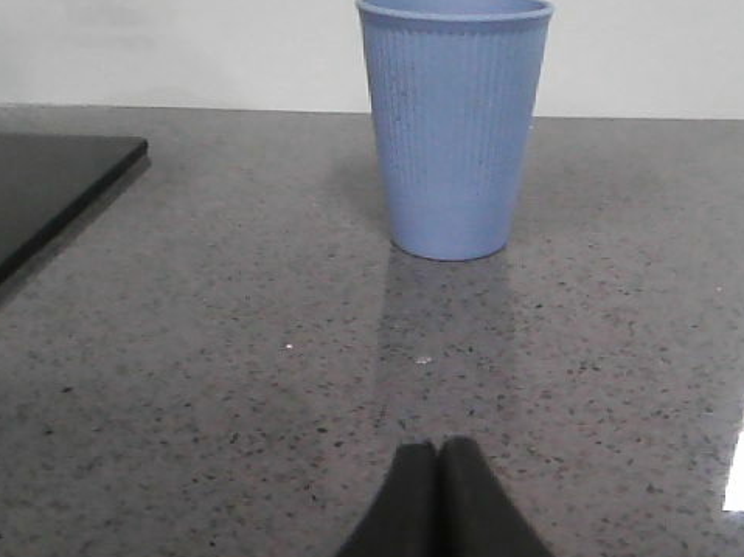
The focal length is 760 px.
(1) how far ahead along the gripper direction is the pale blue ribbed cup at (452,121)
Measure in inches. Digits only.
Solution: 8.0
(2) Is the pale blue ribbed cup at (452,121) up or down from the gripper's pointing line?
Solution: up
